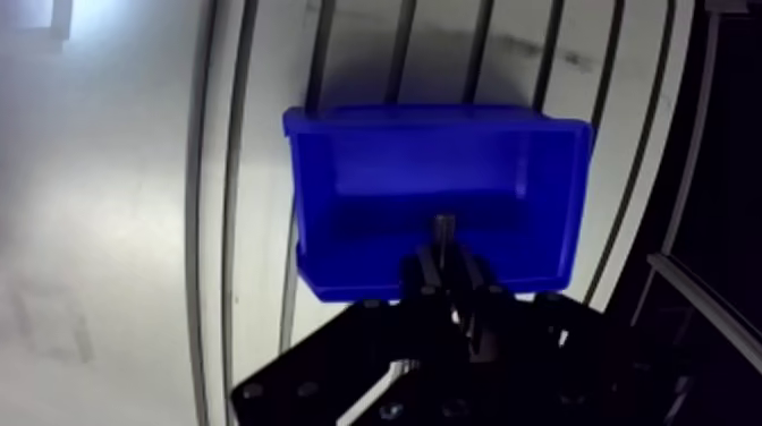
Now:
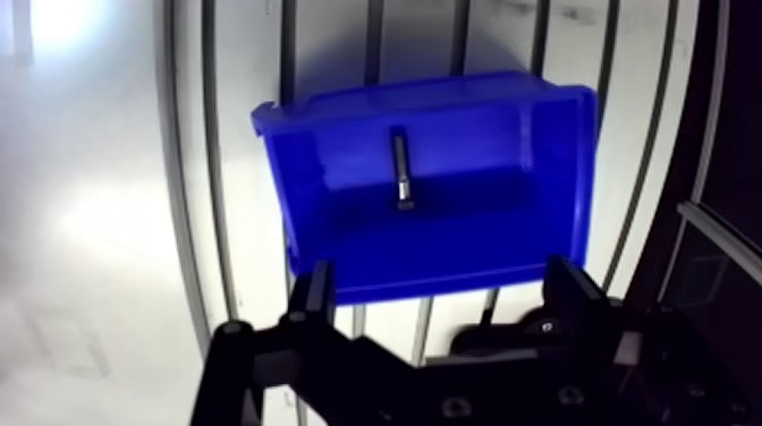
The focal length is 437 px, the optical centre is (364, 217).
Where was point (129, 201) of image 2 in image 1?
[144, 185]
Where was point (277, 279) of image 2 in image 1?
[276, 278]
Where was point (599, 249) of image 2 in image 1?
[579, 278]
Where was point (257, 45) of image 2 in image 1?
[291, 54]
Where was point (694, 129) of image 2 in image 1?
[669, 183]
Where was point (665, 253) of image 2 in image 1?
[631, 301]
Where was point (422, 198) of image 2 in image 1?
[424, 213]
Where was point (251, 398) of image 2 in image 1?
on the gripper
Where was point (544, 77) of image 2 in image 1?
[544, 113]
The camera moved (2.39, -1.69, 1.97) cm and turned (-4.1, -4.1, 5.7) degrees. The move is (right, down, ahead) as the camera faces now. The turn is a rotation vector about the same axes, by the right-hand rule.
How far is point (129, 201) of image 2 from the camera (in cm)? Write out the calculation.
Match in image 1: (144, 185)
Lens distortion: too large to triangulate
Depth ≈ 26.9 cm
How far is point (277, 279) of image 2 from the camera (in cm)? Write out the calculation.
Match in image 1: (276, 278)
Lens distortion: small
Without the rotation = (276, 278) rotated by (4.1, 4.1, -5.7) degrees = (313, 253)
Parallax in x = 313 − 277 = 36 px
Pixels from centre = 313 − 364 = -51 px
Depth = (focal length × move right − pixels from centre × move ahead) / parallax = (437 × 2.39 − (-51) × 1.97) / 36 = (1044.43 − (-100.47)) / 36 = 1144.9 / 36 = 31.8 cm
